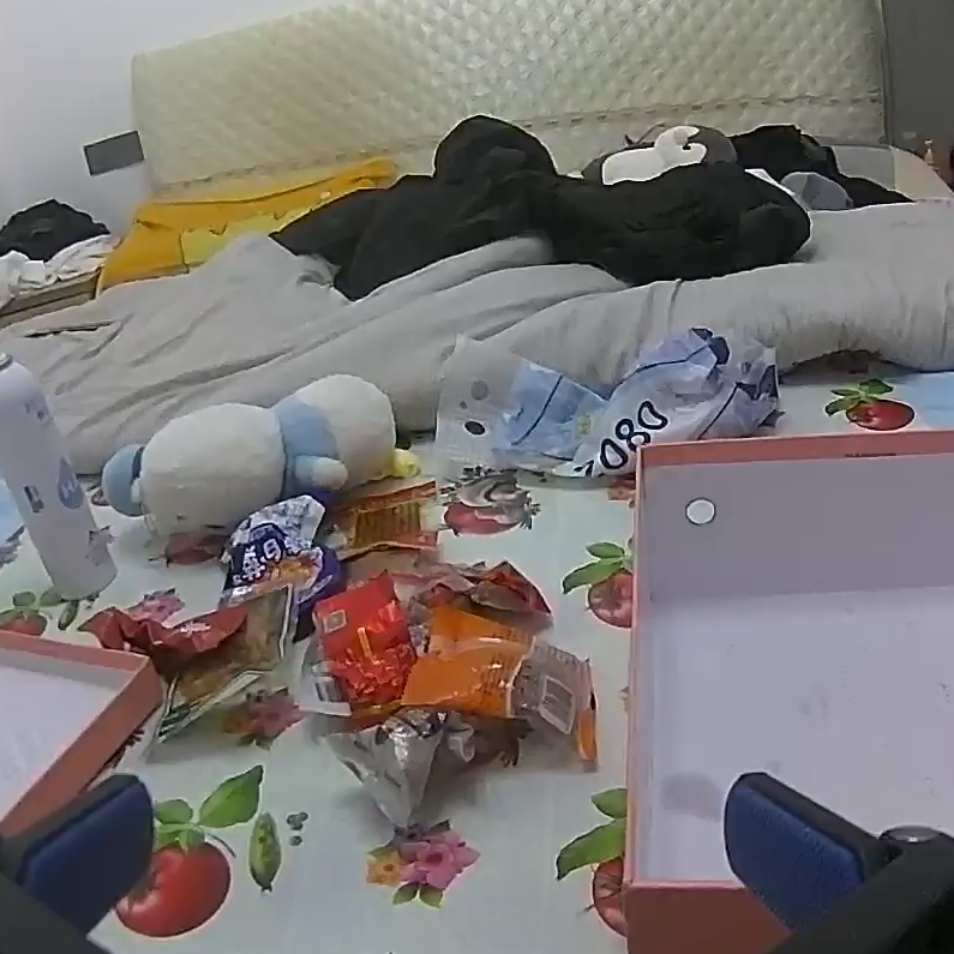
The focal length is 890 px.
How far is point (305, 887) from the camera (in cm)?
44.0
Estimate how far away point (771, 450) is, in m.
0.527
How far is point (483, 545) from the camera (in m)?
0.694
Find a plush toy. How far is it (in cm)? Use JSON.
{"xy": [209, 468], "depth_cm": 71.2}
